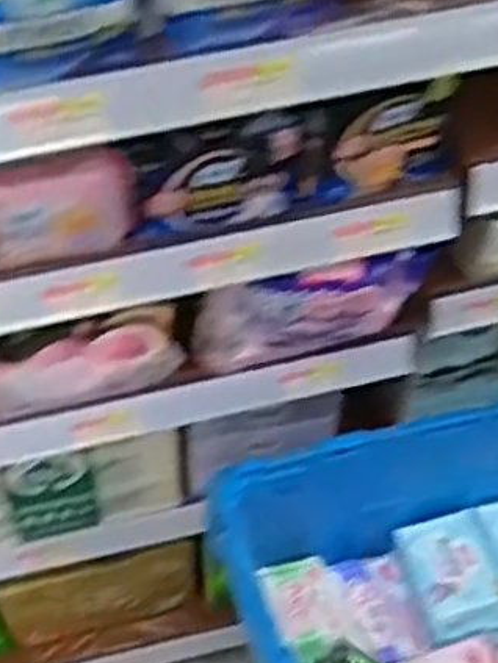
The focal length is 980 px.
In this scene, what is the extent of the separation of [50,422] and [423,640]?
0.44 metres

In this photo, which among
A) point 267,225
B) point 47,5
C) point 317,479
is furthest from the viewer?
point 317,479

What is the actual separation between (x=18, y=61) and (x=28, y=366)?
0.31 metres

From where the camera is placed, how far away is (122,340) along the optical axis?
2.838 ft

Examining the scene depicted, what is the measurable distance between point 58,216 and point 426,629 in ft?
1.88

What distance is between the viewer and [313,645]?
2.975ft

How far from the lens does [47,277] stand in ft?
2.55

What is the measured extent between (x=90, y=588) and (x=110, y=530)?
0.16m

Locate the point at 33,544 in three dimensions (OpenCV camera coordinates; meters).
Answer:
(-0.249, 0.247, 1.098)

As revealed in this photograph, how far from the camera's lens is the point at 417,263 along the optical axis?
0.88m

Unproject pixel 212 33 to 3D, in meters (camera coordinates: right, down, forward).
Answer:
(-0.025, -0.192, 0.662)

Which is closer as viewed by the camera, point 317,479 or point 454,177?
point 454,177

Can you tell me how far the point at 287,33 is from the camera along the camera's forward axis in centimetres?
66.8

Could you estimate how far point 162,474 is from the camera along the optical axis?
3.503 ft

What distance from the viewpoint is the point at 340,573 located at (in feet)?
3.34

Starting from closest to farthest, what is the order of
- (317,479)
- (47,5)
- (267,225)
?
(47,5), (267,225), (317,479)

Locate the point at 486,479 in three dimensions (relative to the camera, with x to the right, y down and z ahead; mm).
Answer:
(245, 155, 1026)

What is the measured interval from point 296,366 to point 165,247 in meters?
0.23

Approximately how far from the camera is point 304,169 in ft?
2.60

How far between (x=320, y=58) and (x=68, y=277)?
0.26m

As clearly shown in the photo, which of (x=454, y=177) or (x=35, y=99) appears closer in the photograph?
(x=35, y=99)

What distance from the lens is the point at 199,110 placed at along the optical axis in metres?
0.70

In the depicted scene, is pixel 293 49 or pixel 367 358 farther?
pixel 367 358
